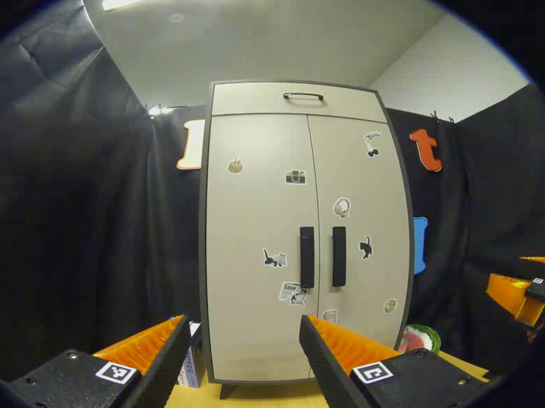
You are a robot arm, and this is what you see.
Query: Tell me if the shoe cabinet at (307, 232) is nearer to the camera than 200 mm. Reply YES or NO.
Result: NO
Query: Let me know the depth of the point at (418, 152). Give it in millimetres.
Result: Approx. 923 mm
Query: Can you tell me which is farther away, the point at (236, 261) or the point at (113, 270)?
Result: The point at (113, 270)
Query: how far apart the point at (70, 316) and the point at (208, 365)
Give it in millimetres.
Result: Approx. 423 mm
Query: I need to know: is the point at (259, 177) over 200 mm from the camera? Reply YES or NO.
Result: YES
